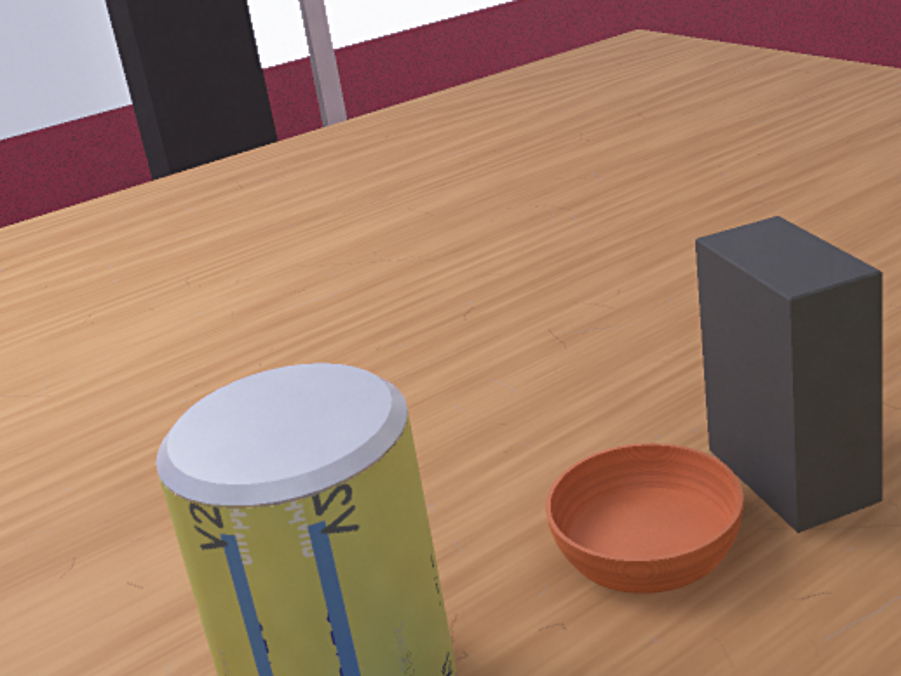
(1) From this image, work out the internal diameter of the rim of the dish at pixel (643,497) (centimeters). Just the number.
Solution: 7.1
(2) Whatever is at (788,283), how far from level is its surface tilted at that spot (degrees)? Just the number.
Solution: 1
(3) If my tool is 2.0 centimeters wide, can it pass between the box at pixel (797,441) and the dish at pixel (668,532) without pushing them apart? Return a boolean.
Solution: false
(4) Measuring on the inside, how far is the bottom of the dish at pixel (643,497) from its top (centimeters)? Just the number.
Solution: 1.7
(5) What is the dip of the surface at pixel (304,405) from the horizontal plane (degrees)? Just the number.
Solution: 0
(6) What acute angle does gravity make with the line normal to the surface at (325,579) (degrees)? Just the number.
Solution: 90
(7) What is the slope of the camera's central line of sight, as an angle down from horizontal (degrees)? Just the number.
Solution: 27
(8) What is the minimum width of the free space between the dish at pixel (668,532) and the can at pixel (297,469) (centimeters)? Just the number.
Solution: 5.3
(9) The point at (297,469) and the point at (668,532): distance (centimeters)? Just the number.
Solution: 17.9
